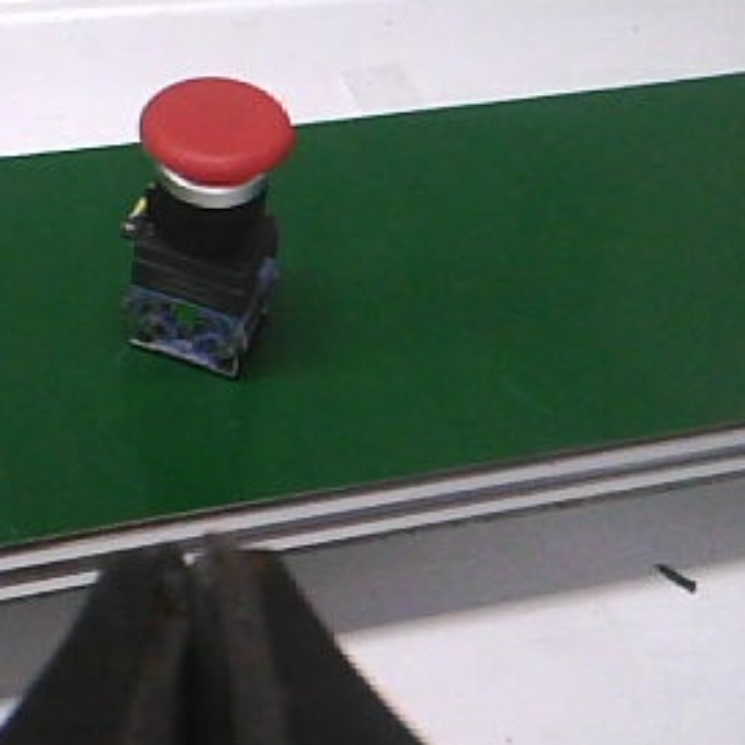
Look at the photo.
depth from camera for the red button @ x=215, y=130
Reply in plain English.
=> Measured from the camera, the red button @ x=215, y=130 is 0.32 meters away.
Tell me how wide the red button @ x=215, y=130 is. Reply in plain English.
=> Measured across, the red button @ x=215, y=130 comes to 0.04 meters.
